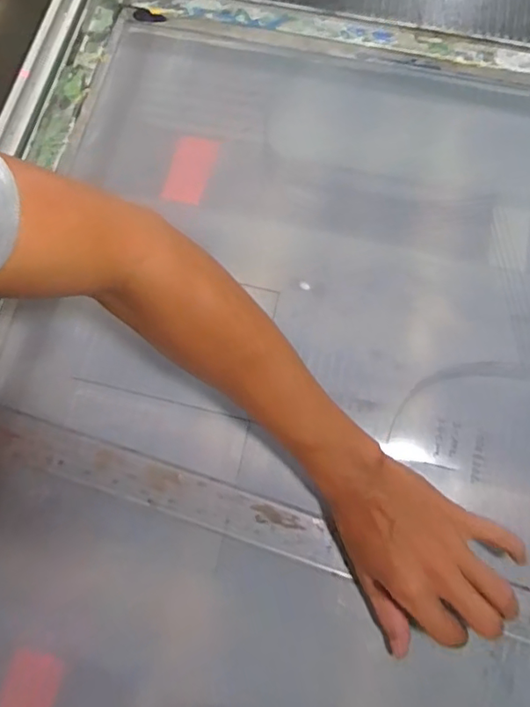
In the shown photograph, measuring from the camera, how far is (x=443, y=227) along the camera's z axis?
50.9 centimetres

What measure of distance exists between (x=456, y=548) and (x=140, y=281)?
0.290 meters

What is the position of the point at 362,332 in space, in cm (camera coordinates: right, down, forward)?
(8.8, -2.3, 49.6)

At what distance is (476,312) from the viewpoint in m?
0.498

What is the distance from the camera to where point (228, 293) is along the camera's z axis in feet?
1.155

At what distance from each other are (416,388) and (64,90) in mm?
442

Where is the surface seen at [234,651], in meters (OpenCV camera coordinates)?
(-0.024, 0.216, 0.452)

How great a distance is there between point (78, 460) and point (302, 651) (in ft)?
0.740

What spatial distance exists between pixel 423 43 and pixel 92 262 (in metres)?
0.430

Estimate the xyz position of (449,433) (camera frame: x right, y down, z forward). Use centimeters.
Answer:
(15.6, 6.2, 48.3)

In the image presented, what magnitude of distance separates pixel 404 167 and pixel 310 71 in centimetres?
14.4

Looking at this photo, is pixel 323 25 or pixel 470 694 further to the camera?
pixel 323 25

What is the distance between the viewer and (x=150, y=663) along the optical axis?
1.512ft

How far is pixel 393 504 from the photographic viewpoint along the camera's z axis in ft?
1.378

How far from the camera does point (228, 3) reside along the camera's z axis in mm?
521

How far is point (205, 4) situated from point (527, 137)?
14.20 inches

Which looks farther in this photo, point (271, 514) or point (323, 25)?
point (323, 25)

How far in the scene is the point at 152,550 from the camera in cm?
47.6

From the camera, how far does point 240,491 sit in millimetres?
470

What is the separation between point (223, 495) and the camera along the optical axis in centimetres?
47.1

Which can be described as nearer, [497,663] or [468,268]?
[497,663]
